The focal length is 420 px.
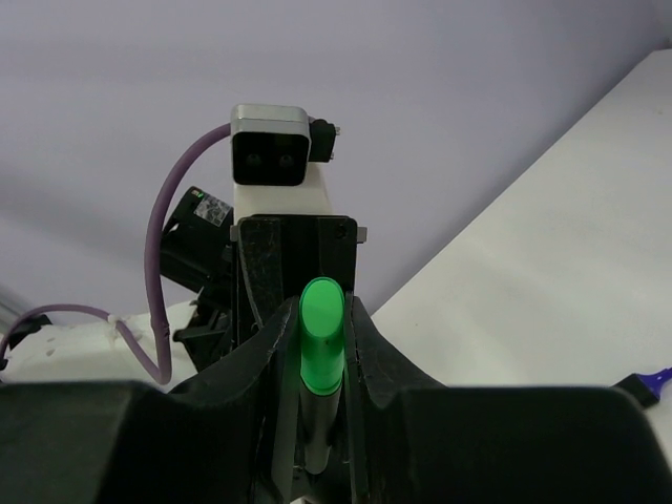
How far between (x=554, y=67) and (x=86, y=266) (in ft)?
2.56

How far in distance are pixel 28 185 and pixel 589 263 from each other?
2.278 ft

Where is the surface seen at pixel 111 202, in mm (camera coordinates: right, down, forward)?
(-320, -75, 583)

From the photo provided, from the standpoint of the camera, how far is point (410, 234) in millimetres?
706

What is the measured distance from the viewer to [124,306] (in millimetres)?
639

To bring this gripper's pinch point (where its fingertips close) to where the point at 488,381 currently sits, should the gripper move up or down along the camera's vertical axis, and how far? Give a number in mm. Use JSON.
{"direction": "down", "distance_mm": 109}

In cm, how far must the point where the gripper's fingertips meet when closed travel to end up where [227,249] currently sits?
16.2

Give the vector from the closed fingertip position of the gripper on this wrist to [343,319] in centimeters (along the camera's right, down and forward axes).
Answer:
(0.7, 0.0, -2.7)

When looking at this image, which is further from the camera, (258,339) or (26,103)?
(26,103)

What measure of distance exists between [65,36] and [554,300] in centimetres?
64.3

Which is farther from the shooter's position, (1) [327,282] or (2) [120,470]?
(1) [327,282]

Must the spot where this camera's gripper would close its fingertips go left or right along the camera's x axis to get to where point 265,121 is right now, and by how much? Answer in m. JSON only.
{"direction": "left", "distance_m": 0.033}

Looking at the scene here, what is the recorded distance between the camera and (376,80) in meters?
0.60

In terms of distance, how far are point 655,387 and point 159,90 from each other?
0.62m

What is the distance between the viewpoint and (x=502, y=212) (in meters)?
0.58

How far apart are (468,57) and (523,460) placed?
690 millimetres

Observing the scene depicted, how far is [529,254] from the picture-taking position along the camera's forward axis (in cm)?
49.4

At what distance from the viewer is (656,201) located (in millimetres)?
413

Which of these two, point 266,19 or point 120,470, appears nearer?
point 120,470

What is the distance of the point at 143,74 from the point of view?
0.53 meters

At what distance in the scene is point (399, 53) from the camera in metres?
0.60

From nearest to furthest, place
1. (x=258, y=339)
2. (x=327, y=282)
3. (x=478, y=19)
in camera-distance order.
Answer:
(x=258, y=339), (x=327, y=282), (x=478, y=19)

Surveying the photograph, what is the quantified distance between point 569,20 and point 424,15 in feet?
0.77

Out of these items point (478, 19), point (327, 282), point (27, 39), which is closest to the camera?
point (327, 282)

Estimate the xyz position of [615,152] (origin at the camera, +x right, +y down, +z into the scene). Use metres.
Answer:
(0.338, -0.124, 0.500)

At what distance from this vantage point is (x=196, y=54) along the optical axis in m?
0.54

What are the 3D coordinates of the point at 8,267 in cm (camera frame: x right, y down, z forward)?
(-47.1, 1.7, 58.7)
